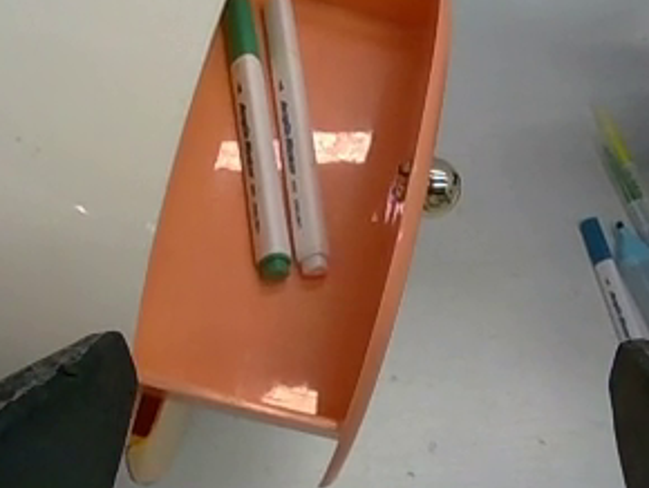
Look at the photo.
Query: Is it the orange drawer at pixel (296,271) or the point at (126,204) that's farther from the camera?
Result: I think the orange drawer at pixel (296,271).
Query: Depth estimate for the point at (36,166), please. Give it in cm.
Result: I'd say 26.5 cm.
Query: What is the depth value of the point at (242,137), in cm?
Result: The depth is 34.4 cm.
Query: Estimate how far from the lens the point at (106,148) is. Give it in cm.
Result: 26.6 cm, roughly.
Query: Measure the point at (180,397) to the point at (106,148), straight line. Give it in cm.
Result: I'd say 8.7 cm.
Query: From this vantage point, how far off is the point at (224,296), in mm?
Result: Roughly 323 mm.
